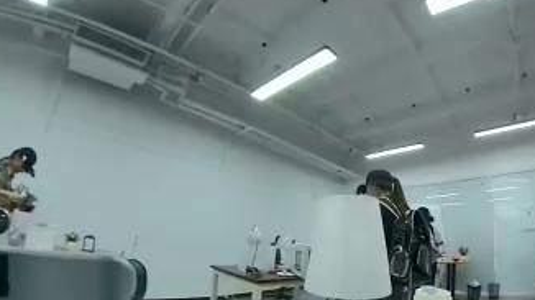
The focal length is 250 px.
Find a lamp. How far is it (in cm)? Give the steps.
Location: (348, 246)
Opposite edges: (347, 195), (347, 299)
Size in pixels = 299 - 195 = 104 px
Physical size ≈ 16.7 cm
Distance = focal length * physical size / size in pixels = 250 * 16.7 / 104 = 40.1 cm
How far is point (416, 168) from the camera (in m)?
5.23
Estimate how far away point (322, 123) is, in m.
5.30
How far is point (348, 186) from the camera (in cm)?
621.8
